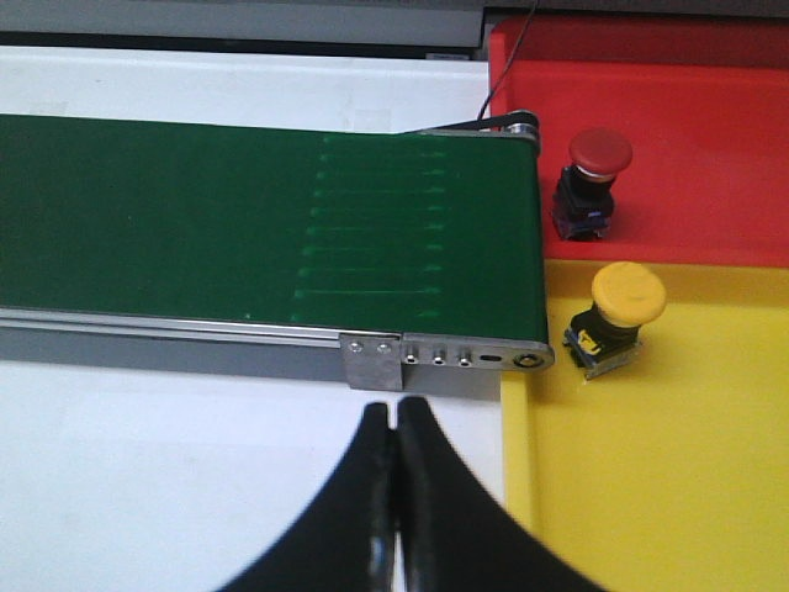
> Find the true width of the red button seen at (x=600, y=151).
37 millimetres
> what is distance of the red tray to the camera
522 millimetres
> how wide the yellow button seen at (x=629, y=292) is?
37 millimetres
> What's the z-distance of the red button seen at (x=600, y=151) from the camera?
379 millimetres
